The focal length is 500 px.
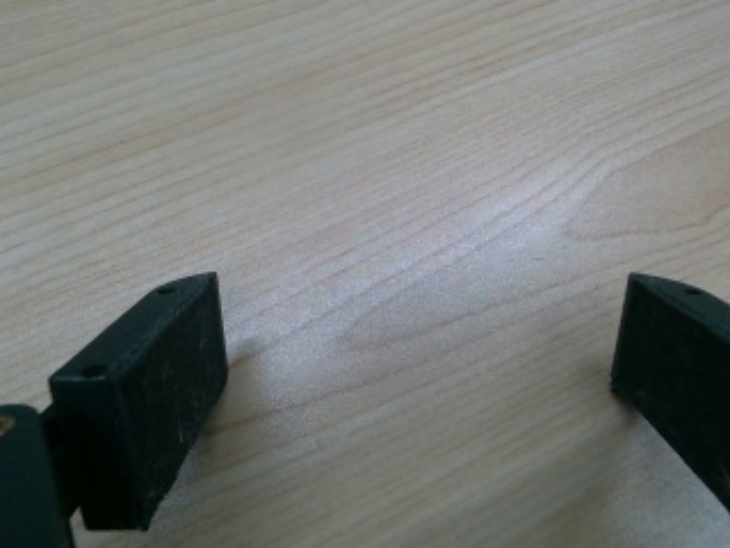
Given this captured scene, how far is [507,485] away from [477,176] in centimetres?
7.3

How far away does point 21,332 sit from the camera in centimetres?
10.8

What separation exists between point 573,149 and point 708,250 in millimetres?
41

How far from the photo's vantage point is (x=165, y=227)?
12.1 cm

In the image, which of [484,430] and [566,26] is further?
[566,26]

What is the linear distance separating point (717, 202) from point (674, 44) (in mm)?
60

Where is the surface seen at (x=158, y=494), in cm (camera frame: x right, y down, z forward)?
(-2.9, 3.1, 6.9)

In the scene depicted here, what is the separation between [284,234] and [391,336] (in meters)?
0.04

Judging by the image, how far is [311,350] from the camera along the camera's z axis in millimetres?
106

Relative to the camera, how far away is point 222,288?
113 millimetres

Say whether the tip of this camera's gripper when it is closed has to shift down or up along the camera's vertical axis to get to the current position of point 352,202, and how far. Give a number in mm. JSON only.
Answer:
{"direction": "up", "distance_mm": 25}

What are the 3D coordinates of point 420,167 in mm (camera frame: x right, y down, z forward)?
(14, -28, 128)

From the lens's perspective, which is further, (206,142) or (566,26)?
(566,26)

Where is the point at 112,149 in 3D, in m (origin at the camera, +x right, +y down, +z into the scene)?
(-0.067, -0.033, 0.133)

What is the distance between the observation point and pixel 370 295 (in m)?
0.11

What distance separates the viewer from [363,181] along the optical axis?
127 mm

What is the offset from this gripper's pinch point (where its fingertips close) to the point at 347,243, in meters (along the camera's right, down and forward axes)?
(-0.015, -0.015, 0.005)

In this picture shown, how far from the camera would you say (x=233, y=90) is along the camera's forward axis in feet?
0.47

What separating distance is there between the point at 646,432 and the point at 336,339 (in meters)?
0.07

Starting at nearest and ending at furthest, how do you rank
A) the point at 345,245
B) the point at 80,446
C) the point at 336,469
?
the point at 80,446, the point at 336,469, the point at 345,245

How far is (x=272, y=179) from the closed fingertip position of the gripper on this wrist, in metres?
0.05

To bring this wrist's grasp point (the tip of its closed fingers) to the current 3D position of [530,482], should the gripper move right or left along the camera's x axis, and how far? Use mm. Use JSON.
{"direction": "right", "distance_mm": 21}

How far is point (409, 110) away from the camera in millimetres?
138

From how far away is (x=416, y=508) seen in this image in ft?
0.30

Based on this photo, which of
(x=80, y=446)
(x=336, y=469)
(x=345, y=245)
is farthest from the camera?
(x=345, y=245)

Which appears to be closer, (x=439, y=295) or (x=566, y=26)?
(x=439, y=295)

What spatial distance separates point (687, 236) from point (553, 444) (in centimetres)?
6.3
